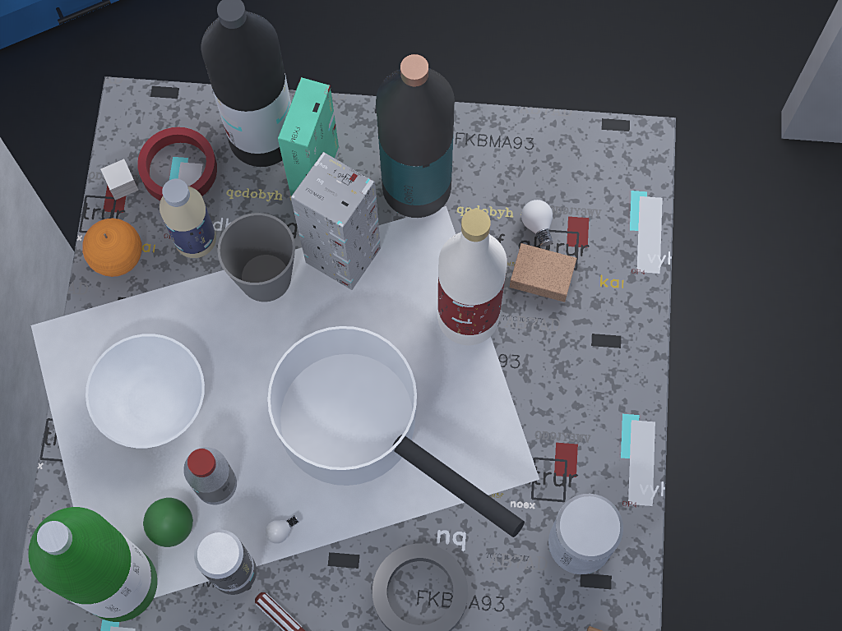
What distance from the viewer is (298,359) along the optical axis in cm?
169.2

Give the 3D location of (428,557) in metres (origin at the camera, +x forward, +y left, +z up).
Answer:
(1.641, -0.009, -0.278)

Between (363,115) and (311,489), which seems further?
(363,115)

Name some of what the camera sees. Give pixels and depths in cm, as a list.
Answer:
- bulb (279, 529): 165.0 cm

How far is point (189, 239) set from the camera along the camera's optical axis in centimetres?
172.8

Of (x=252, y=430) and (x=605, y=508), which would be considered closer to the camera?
(x=605, y=508)

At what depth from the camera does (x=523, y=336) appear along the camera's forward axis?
1.75 meters

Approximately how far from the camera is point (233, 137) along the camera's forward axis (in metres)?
1.77

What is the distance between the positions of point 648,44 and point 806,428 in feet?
2.78

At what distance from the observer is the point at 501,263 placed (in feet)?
5.15

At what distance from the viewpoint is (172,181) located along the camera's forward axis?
1.66m

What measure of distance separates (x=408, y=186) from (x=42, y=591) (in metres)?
0.64

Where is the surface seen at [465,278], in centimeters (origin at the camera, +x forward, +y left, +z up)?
(155.5, -4.9, 4.0)

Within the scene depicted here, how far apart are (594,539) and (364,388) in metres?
0.34

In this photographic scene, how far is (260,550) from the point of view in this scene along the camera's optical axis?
166.9cm

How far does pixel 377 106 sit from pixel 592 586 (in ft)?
1.98

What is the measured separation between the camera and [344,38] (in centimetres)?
293.8
